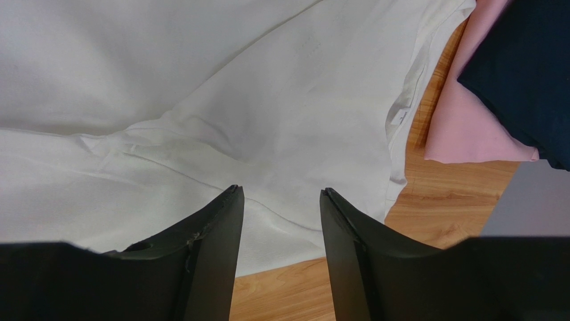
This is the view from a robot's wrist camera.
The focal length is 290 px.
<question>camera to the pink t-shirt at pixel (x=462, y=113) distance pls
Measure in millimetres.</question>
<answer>About 246 mm.</answer>
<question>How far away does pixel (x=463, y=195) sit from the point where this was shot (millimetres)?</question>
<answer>About 365 mm.</answer>
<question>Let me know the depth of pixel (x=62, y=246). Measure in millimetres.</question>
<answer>About 35 mm.</answer>
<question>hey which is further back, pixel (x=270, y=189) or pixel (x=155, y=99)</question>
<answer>Pixel (x=270, y=189).</answer>
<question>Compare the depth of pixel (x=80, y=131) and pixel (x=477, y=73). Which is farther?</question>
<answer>Pixel (x=477, y=73).</answer>
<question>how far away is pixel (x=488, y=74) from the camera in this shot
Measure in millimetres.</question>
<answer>About 225 mm.</answer>
